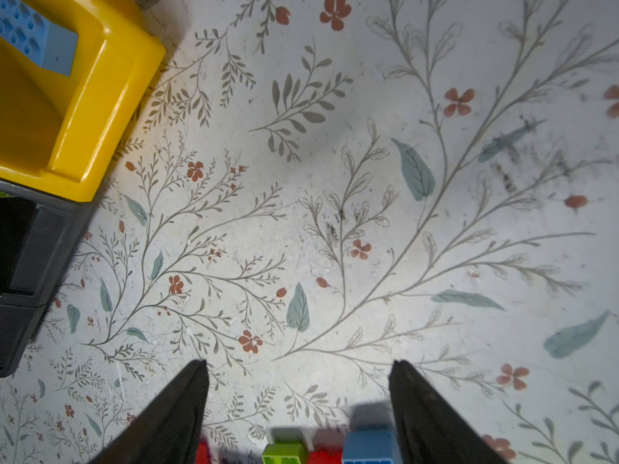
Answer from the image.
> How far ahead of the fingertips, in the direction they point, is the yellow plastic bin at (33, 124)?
approx. 141 mm
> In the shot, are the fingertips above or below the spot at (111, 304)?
below
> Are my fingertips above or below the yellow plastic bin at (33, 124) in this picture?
below
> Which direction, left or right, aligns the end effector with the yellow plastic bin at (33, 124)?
left
